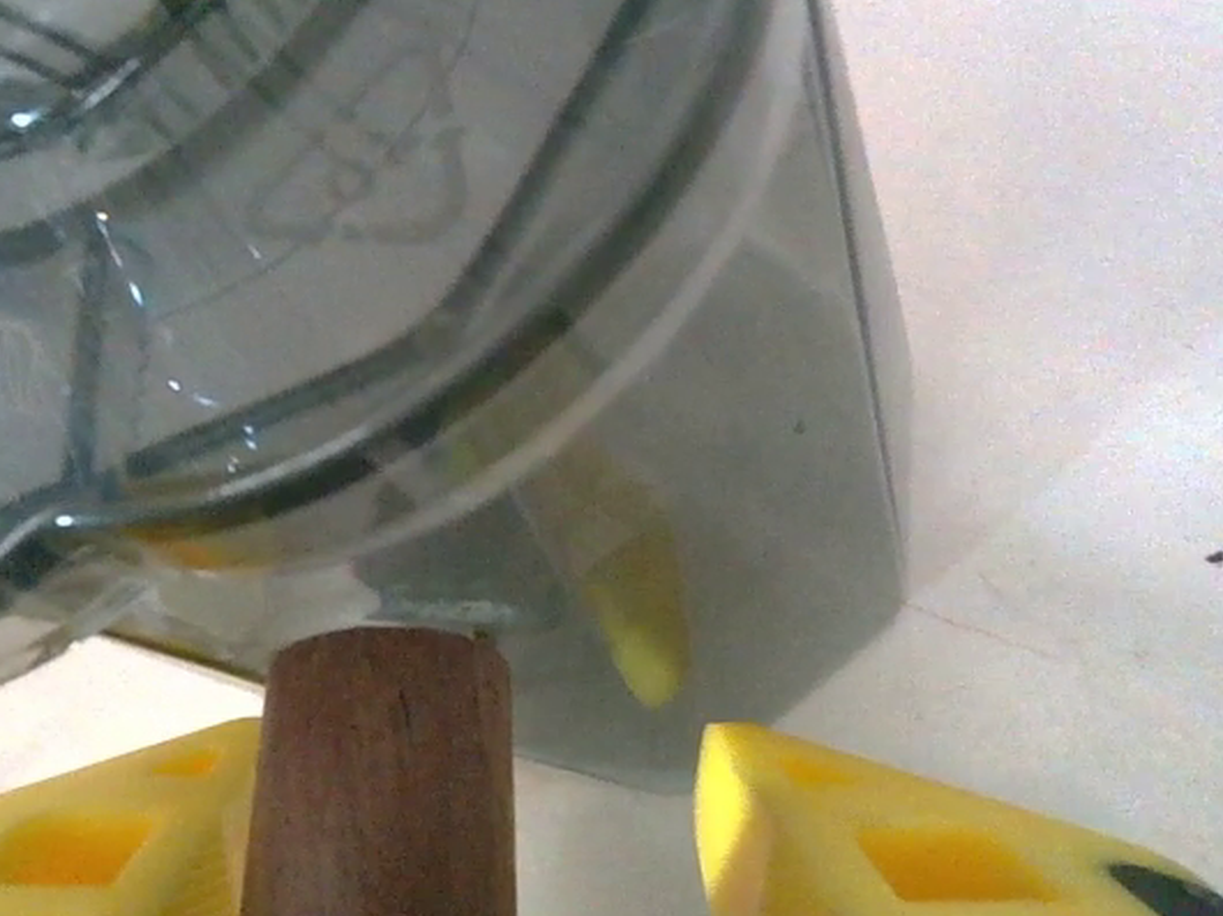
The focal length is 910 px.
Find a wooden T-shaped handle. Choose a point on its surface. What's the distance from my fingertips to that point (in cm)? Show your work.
Where the fingertips would meet: at (497, 765), depth: about 9.4 cm
Wooden T-shaped handle: at (379, 889), depth: about 7.4 cm
Forward = object depth - fingertip depth = 7.4 - 9.4 = -2.0 cm
Right of the fingertips: about -1.0 cm
Down from the fingertips: about 0.3 cm
Straight-line distance = sqrt(forward^2 + right^2 + down^2) = sqrt((-2.0)^2 + (-1.0)^2 + 0.3^2) = 2.3 cm
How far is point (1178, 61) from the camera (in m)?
0.128
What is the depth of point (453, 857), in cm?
7.7
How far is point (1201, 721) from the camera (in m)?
0.098
